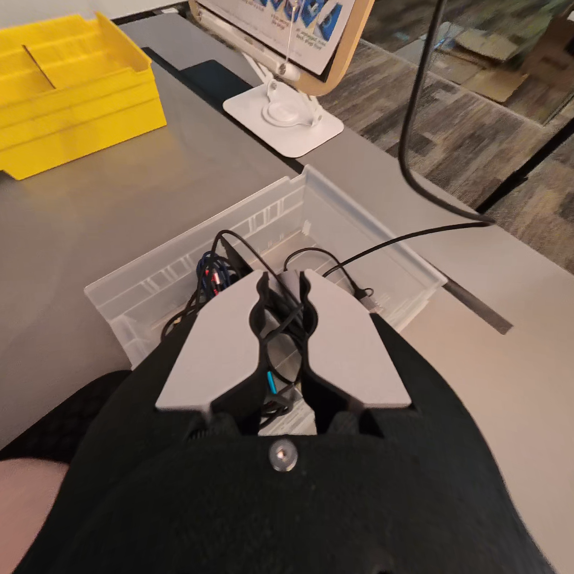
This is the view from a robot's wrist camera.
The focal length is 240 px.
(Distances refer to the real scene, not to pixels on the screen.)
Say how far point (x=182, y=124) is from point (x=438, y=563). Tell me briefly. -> Roughly 61.9 centimeters.
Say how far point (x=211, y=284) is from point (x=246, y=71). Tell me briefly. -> Roughly 59.4 centimeters.
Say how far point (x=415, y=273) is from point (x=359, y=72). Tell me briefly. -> Roughly 254.1 centimeters.
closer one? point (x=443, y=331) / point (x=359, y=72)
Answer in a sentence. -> Point (x=443, y=331) is nearer.
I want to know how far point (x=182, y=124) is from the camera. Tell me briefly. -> About 48.0 centimeters.
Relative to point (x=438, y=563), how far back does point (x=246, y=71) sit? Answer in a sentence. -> Point (x=246, y=71) sits 53.8 centimeters further back.
